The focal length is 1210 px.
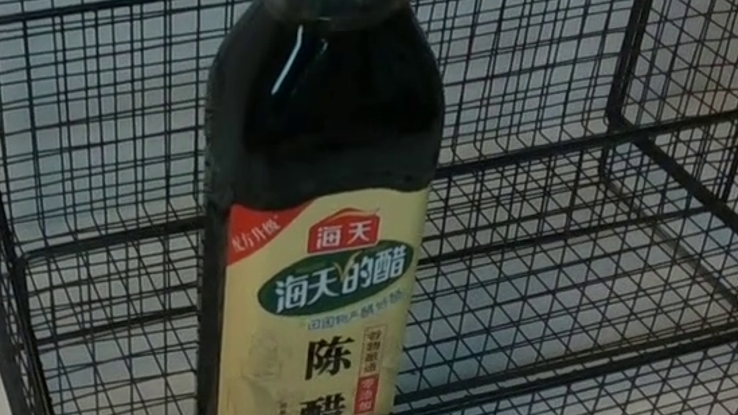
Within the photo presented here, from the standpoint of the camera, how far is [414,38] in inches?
13.42

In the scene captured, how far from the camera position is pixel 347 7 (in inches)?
12.70

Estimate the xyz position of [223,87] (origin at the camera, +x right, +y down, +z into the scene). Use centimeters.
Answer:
(-4.1, -3.4, 34.3)

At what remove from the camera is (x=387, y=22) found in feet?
1.083

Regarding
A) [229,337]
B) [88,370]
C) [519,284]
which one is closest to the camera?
[229,337]

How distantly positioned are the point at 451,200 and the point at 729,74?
160mm

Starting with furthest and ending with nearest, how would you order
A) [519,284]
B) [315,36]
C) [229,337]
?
[519,284] → [229,337] → [315,36]

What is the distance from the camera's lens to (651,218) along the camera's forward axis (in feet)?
2.197

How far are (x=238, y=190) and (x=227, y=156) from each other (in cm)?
1.0

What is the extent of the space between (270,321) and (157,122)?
0.843 feet

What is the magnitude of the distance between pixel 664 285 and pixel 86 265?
29.5cm

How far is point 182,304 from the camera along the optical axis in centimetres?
59.0

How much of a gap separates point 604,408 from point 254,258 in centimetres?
25.9

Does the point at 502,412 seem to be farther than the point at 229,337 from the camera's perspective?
Yes

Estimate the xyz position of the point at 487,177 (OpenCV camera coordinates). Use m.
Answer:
(0.066, -0.017, 0.709)

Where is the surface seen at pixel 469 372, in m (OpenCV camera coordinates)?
(0.046, 0.077, 0.579)

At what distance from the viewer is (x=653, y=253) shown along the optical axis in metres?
0.675

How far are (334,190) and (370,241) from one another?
2.4 cm

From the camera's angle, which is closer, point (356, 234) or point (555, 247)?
point (356, 234)

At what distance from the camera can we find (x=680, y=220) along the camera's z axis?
27.33 inches

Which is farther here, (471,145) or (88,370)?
(471,145)

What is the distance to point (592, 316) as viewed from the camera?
623 mm

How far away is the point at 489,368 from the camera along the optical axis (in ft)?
1.910
